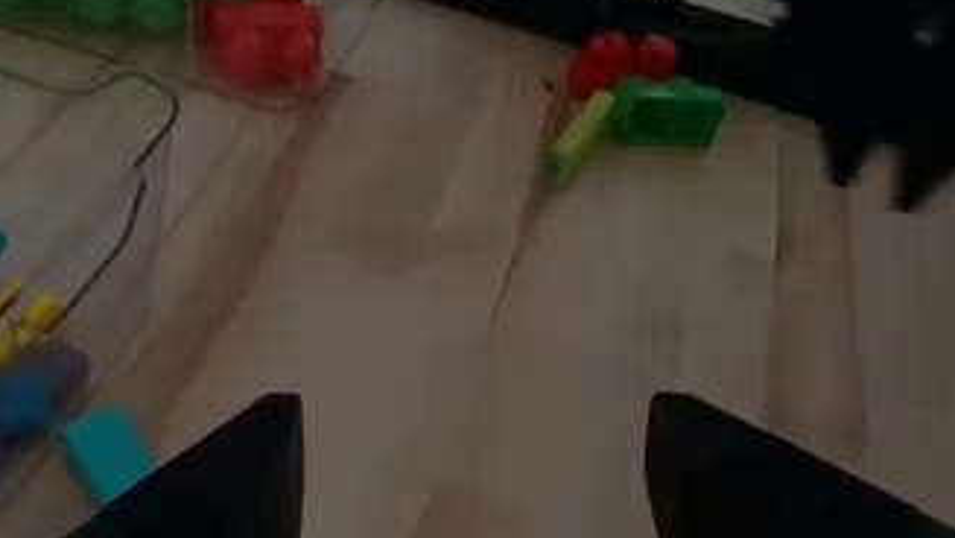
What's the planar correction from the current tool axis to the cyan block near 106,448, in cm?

It's 12.2 cm left and 12.6 cm down.

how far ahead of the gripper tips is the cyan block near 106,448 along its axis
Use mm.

Something like 217 mm.

